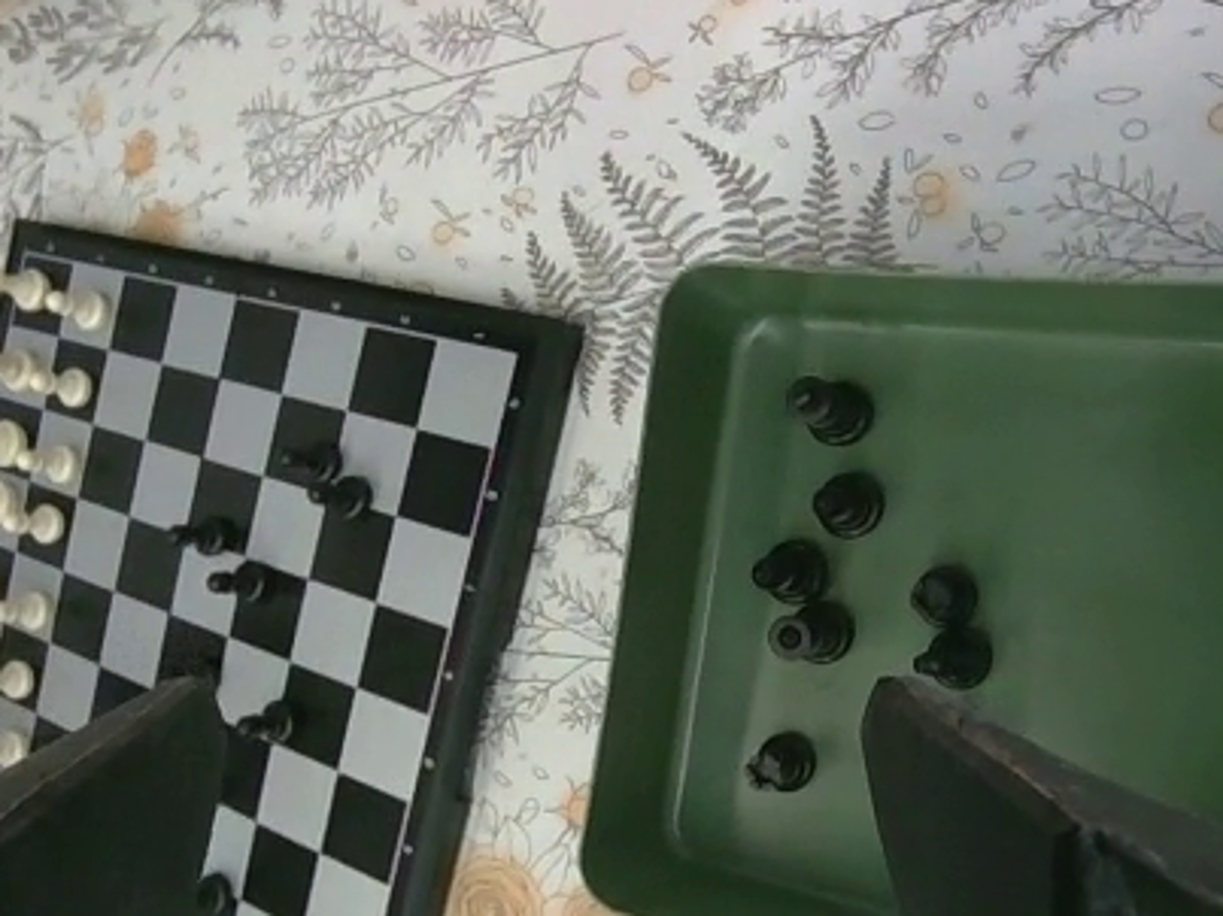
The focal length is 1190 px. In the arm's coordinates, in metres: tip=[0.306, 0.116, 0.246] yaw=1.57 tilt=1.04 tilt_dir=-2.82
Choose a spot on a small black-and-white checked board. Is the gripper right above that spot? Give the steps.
Small black-and-white checked board: pixel (223, 365)
Where the gripper would land: (922, 676)
Gap right in the picture: about -0.254 m
Gap up in the picture: about 0.120 m
Picture right, in the arm's axes = (cos(yaw), sin(yaw)) = (cos(1.57), sin(1.57)) = (0.001, 1.000)
Picture up, in the arm's axes = (-sin(yaw), cos(yaw)) = (-1.000, 0.001)
Move = gap right * picture right + gap up * picture up = -0.254 * (0.001, 1.000) + 0.120 * (-1.000, 0.001) = (-0.120, -0.254) m
Goal = tip + move = (0.306, 0.116) + (-0.120, -0.254) = (0.186, -0.138) m
Distance to move = sqrt((-0.120)^2 + (-0.254)^2) = 0.281 m
Lined up (within 0.02 m)? 0.281 >= 0.02, so no
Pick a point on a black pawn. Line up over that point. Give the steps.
Black pawn: pixel (836, 410)
Where the gripper would land: (922, 676)
Gap right in the picture: about -0.016 m
Gap up in the picture: about 0.076 m
Picture right, in the arm's axes = (cos(yaw), sin(yaw)) = (cos(1.57), sin(1.57)) = (0.001, 1.000)
Picture up, in the arm's axes = (-sin(yaw), cos(yaw)) = (-1.000, 0.001)
Move = gap right * picture right + gap up * picture up = -0.016 * (0.001, 1.000) + 0.076 * (-1.000, 0.001) = (-0.076, -0.016) m
Goal = tip + move = (0.306, 0.116) + (-0.076, -0.016) = (0.230, 0.100) m
Distance to move = sqrt((-0.076)^2 + (-0.016)^2) = 0.078 m
Lined up to begin with (within 0.02 m)? 0.078 >= 0.02, so no
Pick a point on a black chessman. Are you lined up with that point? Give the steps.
Black chessman: pixel (851, 501)
Where the gripper would land: (922, 676)
Gap right in the picture: about -0.015 m
Gap up in the picture: about 0.051 m
Picture right, in the arm's axes = (cos(yaw), sin(yaw)) = (cos(1.57), sin(1.57)) = (0.001, 1.000)
Picture up, in the arm's axes = (-sin(yaw), cos(yaw)) = (-1.000, 0.001)
Move = gap right * picture right + gap up * picture up = -0.015 * (0.001, 1.000) + 0.051 * (-1.000, 0.001) = (-0.051, -0.015) m
Goal = tip + move = (0.306, 0.116) + (-0.051, -0.015) = (0.255, 0.101) m
Distance to move = sqrt((-0.051)^2 + (-0.015)^2) = 0.053 m
Lined up (within 0.02 m)? 0.053 >= 0.02, so no
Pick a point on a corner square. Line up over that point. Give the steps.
Corner square: pixel (392, 374)
Where the gripper would land: (922, 676)
Gap right in the picture: about -0.173 m
Gap up in the picture: about 0.107 m
Picture right, in the arm's axes = (cos(yaw), sin(yaw)) = (cos(1.57), sin(1.57)) = (0.001, 1.000)
Picture up, in the arm's axes = (-sin(yaw), cos(yaw)) = (-1.000, 0.001)
Move = gap right * picture right + gap up * picture up = -0.173 * (0.001, 1.000) + 0.107 * (-1.000, 0.001) = (-0.107, -0.173) m
Goal = tip + move = (0.306, 0.116) + (-0.107, -0.173) = (0.199, -0.057) m
Distance to move = sqrt((-0.107)^2 + (-0.173)^2) = 0.203 m
Lined up to begin with (within 0.02 m)? 0.203 >= 0.02, so no
